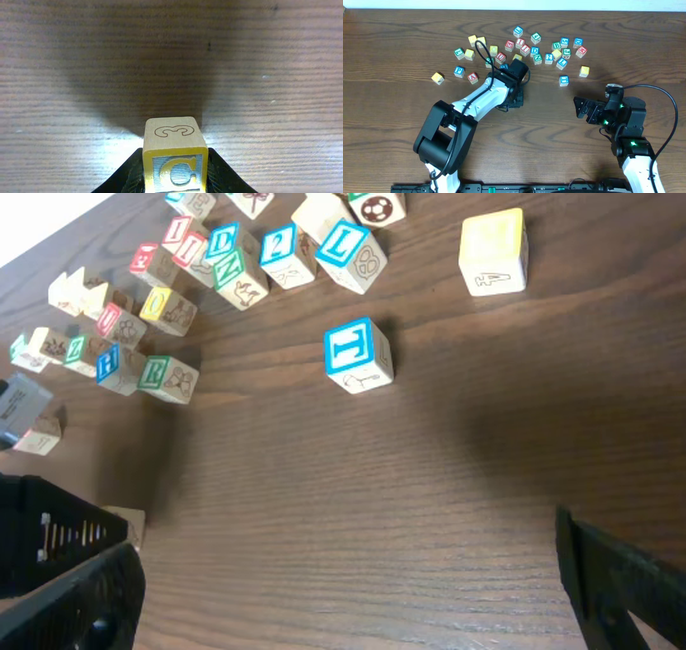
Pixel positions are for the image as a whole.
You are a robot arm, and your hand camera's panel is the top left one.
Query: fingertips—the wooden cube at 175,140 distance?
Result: 2.1 centimeters
